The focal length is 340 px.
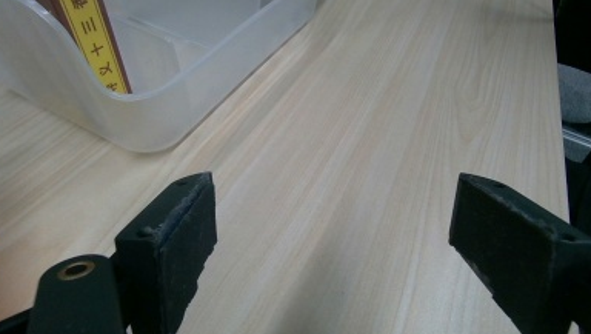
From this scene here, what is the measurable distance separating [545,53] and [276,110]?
0.916 feet

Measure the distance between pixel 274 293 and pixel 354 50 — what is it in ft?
0.704

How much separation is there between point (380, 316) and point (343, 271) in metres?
0.026

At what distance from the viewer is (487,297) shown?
16.2 centimetres

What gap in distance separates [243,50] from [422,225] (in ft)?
0.489

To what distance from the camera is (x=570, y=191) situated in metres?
0.304

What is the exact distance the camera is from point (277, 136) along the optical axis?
0.215 m

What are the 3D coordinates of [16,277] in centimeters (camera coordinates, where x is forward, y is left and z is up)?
(14.8, 12.2, -4.9)

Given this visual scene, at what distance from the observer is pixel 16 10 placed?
0.415 ft

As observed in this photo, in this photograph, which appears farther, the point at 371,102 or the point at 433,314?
the point at 371,102

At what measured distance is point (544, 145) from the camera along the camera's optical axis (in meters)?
0.235

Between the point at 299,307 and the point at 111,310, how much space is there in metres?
0.112

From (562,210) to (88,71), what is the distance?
0.265 meters

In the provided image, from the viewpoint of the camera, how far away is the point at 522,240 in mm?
70

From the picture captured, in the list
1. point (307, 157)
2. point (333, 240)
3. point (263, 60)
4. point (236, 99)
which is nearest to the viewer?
point (333, 240)

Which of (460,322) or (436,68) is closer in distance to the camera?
(460,322)

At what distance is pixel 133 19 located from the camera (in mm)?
278

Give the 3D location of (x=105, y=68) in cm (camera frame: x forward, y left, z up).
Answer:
(17.3, 9.7, 5.0)

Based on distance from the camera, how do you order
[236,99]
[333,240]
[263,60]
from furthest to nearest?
[263,60] → [236,99] → [333,240]

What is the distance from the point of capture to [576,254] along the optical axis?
61 mm

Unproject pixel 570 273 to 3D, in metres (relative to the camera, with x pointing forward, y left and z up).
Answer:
(0.062, -0.053, -0.021)

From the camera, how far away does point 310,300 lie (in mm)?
153

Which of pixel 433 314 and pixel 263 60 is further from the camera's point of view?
pixel 263 60
